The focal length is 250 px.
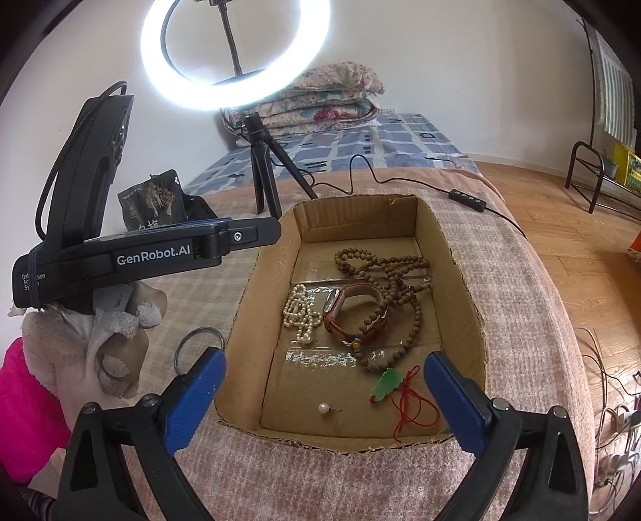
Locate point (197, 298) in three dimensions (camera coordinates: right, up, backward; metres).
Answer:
(-0.171, -0.027, -0.307)

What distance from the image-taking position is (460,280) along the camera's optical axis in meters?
0.17

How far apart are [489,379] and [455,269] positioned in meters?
0.10

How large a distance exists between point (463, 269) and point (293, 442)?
251 mm

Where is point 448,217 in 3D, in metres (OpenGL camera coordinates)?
(0.192, 0.094, -0.334)

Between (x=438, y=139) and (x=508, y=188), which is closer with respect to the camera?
(x=438, y=139)

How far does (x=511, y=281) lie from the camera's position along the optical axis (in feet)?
0.74

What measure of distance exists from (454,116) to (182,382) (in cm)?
173.7

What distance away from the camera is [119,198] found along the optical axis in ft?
1.31

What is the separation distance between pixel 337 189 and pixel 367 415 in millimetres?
398

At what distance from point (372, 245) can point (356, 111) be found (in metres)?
0.90

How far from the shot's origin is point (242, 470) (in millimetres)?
150

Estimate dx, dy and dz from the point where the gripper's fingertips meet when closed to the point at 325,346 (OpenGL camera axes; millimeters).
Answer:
(2, -25, -90)

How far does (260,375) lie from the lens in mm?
194

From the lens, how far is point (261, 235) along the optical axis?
0.15 m

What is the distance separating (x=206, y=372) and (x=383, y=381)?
13.9cm

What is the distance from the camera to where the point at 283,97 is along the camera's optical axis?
2.861ft

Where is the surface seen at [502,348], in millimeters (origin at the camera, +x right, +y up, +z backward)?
(168, -65, -179)

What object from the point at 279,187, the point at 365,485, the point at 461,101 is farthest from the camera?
the point at 461,101

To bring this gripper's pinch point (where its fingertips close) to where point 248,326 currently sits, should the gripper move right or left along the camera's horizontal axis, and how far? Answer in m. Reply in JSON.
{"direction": "left", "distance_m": 0.062}

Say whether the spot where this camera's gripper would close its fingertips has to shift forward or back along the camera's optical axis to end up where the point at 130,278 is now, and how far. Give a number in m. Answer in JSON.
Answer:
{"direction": "back", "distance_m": 0.045}

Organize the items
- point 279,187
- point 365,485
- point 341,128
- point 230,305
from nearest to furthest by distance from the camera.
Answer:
1. point 365,485
2. point 230,305
3. point 279,187
4. point 341,128

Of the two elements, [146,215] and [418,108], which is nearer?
[146,215]

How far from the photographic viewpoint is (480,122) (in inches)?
43.18

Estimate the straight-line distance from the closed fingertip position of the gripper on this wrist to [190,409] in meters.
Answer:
0.08

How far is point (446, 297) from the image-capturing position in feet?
0.65
